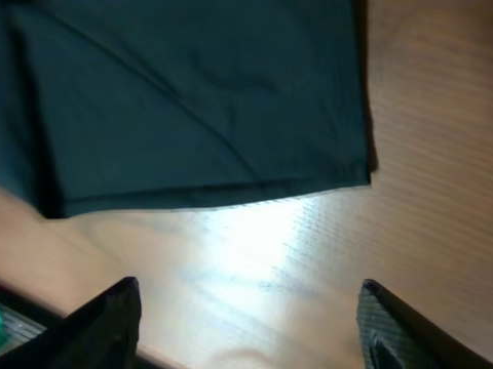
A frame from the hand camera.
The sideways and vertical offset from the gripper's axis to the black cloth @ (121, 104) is 2.9 inches left and 1.3 inches up.
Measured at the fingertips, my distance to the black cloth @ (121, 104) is 5.7 inches.
